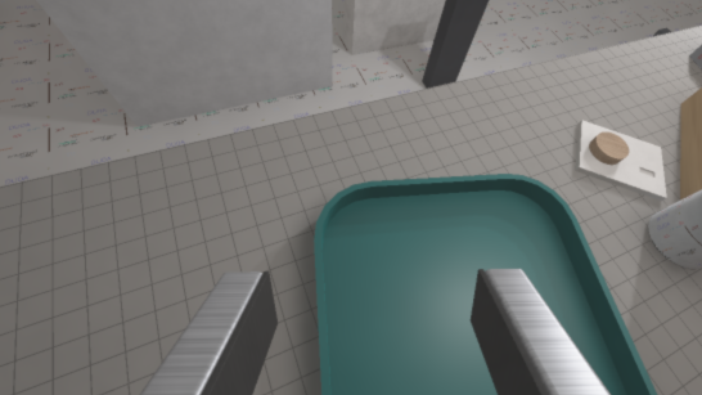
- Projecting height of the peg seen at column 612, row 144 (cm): 1.4 cm
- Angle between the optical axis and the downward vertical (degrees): 29 degrees
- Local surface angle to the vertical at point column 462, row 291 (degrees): 90 degrees
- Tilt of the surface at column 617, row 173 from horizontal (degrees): 1 degree
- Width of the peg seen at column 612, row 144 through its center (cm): 4.4 cm
